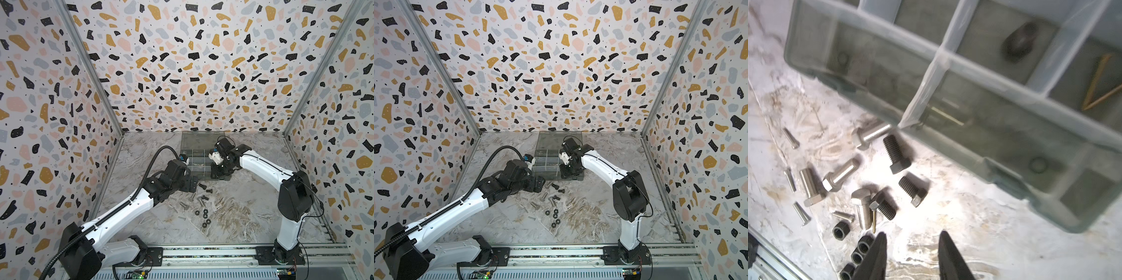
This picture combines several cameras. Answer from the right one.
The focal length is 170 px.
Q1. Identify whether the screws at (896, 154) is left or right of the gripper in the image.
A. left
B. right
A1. A.

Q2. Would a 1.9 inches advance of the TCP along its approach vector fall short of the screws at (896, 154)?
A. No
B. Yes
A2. B.

